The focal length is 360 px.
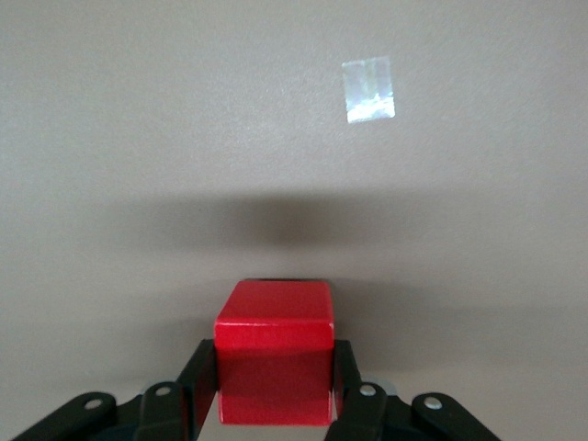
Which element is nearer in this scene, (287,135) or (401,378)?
(287,135)

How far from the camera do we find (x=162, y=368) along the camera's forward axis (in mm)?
209

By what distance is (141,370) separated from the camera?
0.686 ft

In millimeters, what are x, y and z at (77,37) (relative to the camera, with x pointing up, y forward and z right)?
(94, 178, -110)

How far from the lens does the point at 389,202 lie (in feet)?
0.623

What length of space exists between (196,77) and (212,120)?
2.3cm

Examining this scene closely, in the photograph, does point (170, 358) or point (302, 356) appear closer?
point (302, 356)

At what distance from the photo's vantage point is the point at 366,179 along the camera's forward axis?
0.188 m

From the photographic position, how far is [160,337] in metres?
0.205

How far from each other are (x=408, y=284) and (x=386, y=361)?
48 mm

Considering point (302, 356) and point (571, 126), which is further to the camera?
point (571, 126)

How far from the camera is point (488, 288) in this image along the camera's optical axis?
197mm

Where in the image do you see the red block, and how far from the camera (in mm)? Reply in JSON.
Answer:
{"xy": [273, 364], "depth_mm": 146}

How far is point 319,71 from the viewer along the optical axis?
17.9 cm

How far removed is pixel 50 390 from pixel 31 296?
5.9 centimetres

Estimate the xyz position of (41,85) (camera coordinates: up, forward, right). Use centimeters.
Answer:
(7.1, 18.2, -13.2)

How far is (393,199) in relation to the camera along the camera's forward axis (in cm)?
19.0

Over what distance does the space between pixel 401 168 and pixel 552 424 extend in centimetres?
18.0
